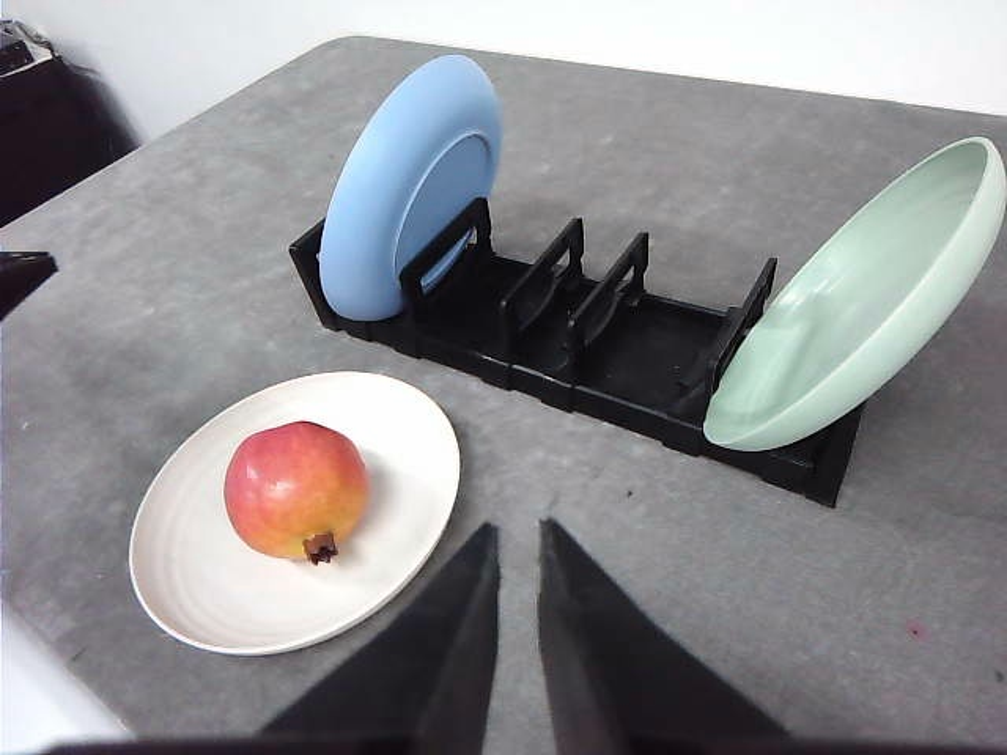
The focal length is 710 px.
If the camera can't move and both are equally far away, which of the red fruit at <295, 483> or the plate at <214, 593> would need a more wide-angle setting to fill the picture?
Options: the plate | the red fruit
the plate
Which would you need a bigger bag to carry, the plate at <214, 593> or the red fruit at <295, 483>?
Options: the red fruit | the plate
the plate
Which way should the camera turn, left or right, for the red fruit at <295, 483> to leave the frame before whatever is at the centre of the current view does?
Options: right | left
right
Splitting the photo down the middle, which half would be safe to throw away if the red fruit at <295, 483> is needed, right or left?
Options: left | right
right
